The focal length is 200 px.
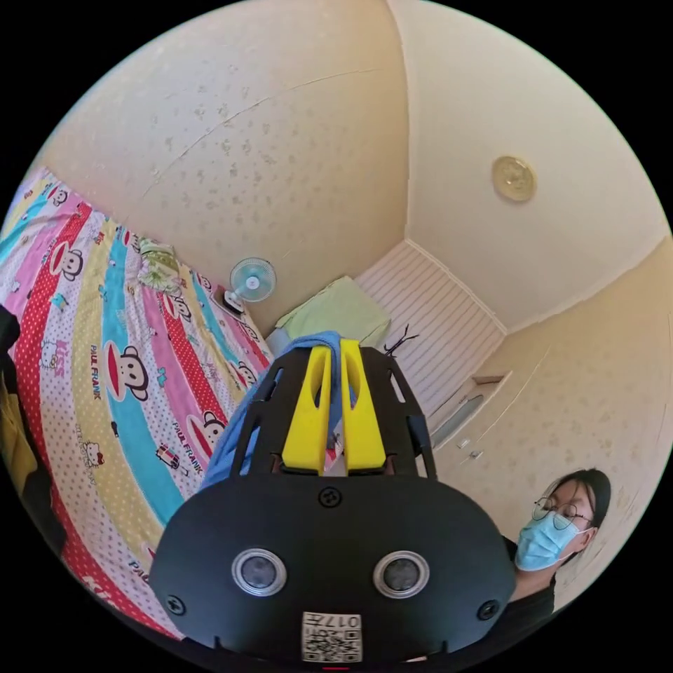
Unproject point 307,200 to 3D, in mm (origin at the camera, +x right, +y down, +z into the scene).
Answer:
(-281, -1227, 1420)

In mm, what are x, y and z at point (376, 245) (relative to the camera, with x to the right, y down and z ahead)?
(499, -1367, 2525)

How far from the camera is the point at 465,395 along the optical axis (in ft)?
7.41

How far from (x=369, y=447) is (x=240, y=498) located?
1.83 inches

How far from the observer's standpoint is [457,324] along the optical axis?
247.8 centimetres

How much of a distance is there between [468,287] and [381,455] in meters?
3.16

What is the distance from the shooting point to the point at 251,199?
1.13 m

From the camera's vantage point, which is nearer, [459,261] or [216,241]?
[216,241]

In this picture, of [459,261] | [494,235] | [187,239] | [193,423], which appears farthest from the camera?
[459,261]

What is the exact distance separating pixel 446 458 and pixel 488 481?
0.58 metres

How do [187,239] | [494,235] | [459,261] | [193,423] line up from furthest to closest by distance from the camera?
[459,261]
[494,235]
[187,239]
[193,423]

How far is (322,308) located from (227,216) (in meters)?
1.53

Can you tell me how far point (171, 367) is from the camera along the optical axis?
591 millimetres

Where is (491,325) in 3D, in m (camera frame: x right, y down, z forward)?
(2.183, -0.258, 2.353)

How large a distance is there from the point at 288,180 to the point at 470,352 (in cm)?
284.1

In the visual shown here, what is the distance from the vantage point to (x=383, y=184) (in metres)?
1.71

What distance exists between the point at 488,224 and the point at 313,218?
1802 millimetres

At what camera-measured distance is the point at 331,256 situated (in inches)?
85.98

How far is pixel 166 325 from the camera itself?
68.7cm

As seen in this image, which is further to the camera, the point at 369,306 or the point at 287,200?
the point at 369,306

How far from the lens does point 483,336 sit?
93.10 inches

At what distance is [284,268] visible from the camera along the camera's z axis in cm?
187.3

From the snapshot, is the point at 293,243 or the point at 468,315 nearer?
the point at 293,243
